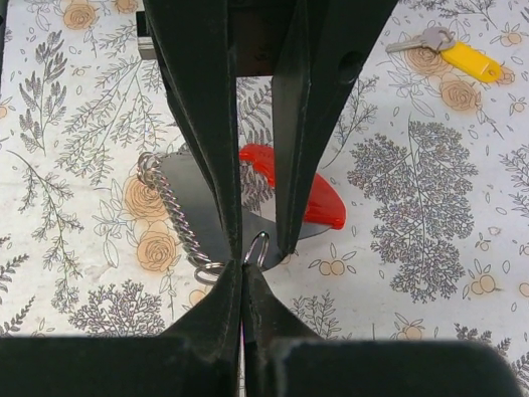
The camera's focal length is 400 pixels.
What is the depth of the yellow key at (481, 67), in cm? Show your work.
True size: about 4.3 cm
Endpoints: (449, 49), (500, 78)
Apparent size = sqrt((500 - 449)^2 + (78 - 49)^2) = 59 px
Distance from the camera = focal length * true size / apparent size = 400 * 4.3 / 59 = 29.2 cm
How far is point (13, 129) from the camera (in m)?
0.289
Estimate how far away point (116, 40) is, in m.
0.312
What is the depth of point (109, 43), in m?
0.311
